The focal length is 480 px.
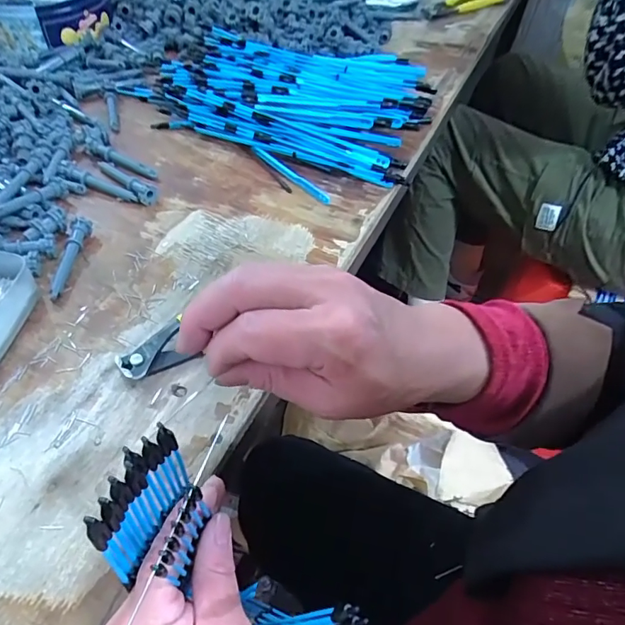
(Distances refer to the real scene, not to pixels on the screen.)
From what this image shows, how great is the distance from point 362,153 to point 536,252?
0.453m

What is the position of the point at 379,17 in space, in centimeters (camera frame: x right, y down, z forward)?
(10.4, -47.8, 84.2)

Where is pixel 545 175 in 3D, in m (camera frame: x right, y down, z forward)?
(0.363, -0.213, 0.817)

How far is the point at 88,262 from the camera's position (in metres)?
0.446

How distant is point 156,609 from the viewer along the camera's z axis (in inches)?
7.36

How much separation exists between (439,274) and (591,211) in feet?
1.050

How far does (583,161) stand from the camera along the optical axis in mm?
806

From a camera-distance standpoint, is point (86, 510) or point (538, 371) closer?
point (538, 371)

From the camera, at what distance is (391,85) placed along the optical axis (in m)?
0.635

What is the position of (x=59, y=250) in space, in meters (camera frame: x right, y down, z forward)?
(-0.245, -0.059, 0.452)

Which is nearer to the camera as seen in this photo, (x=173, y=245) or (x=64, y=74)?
(x=173, y=245)

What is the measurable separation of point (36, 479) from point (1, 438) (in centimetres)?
4.5

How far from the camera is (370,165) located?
0.557 metres

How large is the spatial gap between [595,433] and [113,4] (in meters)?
0.939

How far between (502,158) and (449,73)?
212 millimetres

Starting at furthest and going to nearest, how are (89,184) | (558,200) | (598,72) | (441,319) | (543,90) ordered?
1. (543,90)
2. (558,200)
3. (598,72)
4. (89,184)
5. (441,319)

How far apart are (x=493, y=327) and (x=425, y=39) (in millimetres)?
742

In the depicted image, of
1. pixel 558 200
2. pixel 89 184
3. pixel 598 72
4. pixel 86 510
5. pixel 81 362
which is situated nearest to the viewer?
pixel 86 510

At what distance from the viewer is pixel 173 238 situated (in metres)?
0.479

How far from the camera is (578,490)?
0.689 ft

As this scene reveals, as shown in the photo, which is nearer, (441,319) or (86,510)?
(441,319)

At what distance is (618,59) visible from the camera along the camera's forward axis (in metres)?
0.632

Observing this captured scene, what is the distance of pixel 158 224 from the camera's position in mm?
493
